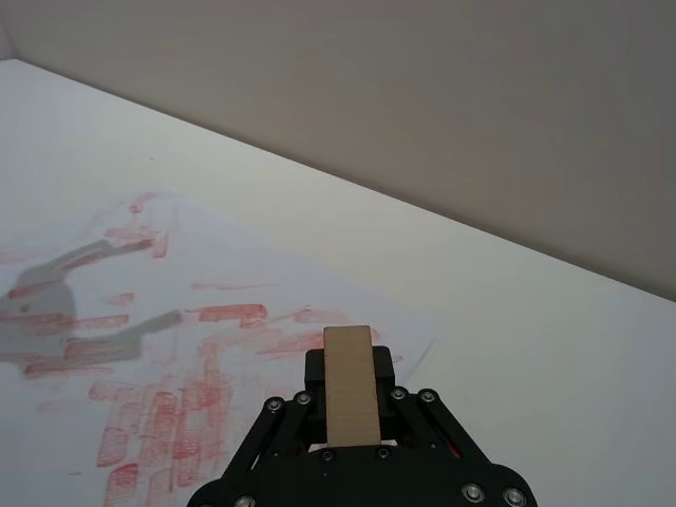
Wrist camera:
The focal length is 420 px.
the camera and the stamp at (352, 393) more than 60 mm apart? Yes.
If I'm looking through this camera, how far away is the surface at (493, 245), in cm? 34.0
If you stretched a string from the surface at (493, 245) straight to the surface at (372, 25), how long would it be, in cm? 19.9
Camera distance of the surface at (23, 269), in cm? 28.6
